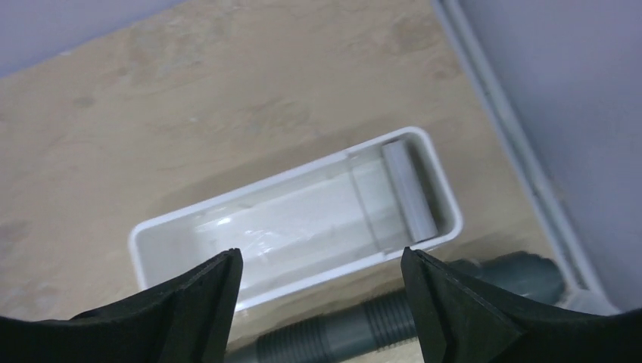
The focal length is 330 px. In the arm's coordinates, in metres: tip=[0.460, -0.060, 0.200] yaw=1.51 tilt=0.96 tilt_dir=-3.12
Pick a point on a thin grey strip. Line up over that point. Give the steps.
Thin grey strip: pixel (409, 190)
Spot straight below the gripper: (345, 262)
Error right in the image ≈ 0.059 m
Error up in the image ≈ 0.058 m
Image right, in the arm's axes = (cos(yaw), sin(yaw)) = (cos(1.51), sin(1.51)) = (0.061, 0.998)
Image up, in the arm's axes = (-sin(yaw), cos(yaw)) = (-0.998, 0.061)
Move = error right × image right + error up × image up = 0.059 × (0.061, 0.998) + 0.058 × (-0.998, 0.061) = (-0.054, 0.062) m
Target = tip + move = (0.460, -0.060) + (-0.054, 0.062) = (0.406, 0.002) m
Length of the move = √((-0.054)² + 0.062²) = 0.082 m
Lined up before moving (within 0.02 m)? 0.082 ≥ 0.02, so no
